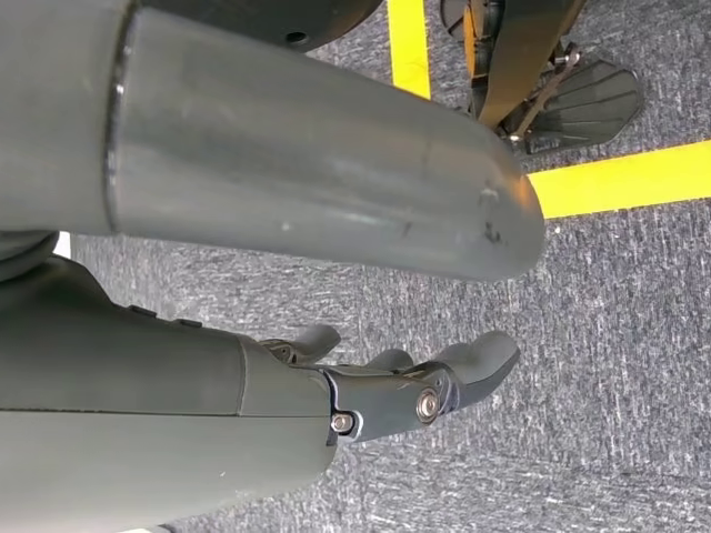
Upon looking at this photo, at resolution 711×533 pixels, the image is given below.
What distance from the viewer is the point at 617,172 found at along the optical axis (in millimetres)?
559

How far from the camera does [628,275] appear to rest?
552 mm

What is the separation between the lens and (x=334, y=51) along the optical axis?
32.25 inches

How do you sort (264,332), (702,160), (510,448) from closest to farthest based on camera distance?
(702,160) < (510,448) < (264,332)

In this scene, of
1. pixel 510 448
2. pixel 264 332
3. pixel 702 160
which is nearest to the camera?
pixel 702 160

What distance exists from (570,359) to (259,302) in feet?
1.888

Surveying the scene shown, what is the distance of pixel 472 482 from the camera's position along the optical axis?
0.674 metres

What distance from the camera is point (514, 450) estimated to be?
637mm

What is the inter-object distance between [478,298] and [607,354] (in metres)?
0.181

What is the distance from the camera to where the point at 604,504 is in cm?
56.7

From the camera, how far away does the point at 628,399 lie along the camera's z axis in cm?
55.3

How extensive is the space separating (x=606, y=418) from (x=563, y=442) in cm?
6.4

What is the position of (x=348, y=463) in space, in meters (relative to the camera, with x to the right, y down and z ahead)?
(-0.011, 0.336, 0.810)

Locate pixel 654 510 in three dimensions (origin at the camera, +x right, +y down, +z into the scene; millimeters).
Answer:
(353, 288, 534)

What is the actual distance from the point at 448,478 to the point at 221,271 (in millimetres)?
596

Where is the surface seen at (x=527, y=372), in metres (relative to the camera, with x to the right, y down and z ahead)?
(0.231, 0.143, 0.627)

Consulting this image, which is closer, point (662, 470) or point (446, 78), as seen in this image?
point (662, 470)

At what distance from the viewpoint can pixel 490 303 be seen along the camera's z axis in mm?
658

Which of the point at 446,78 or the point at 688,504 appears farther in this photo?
the point at 446,78

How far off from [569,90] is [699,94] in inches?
5.47

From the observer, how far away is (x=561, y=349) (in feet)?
1.967

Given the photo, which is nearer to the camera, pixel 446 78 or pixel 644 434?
pixel 644 434

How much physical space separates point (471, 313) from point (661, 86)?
1.194ft
